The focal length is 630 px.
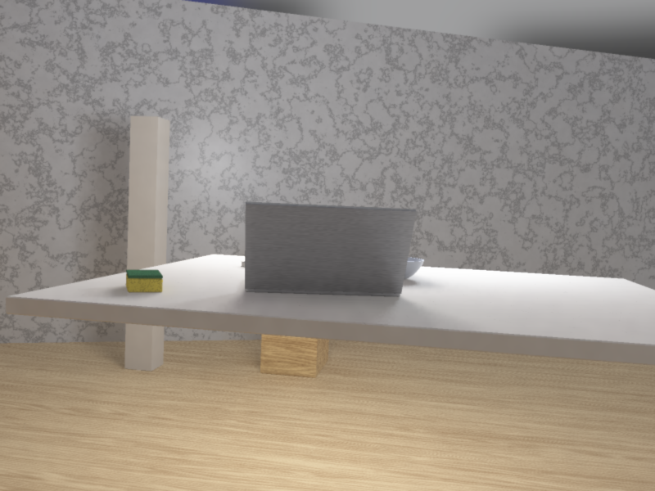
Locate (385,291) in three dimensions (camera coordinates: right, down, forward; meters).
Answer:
(0.114, 0.091, 1.241)

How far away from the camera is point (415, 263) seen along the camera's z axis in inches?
59.02

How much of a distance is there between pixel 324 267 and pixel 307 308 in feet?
0.52

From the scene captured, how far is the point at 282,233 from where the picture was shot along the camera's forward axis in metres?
1.15

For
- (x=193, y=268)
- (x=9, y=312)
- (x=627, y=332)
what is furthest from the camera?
(x=193, y=268)

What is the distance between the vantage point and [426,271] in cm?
179.2

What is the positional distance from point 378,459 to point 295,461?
35.3cm

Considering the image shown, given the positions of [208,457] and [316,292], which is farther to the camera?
[208,457]

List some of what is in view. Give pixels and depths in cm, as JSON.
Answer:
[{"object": "sponge", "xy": [144, 281], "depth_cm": 115.4}, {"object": "laptop", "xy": [327, 249], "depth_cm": 117.8}]

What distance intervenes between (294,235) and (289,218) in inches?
1.50

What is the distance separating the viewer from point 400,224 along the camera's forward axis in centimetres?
115.6

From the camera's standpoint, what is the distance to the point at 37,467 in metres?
2.44

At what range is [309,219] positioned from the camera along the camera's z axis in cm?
114.0

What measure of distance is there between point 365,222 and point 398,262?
11.3 cm

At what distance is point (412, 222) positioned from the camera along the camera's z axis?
1155 mm

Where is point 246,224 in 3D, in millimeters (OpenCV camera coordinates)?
(-146, -38, 1139)

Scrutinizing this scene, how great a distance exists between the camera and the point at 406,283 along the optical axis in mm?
1477

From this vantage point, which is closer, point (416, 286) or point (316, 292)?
point (316, 292)
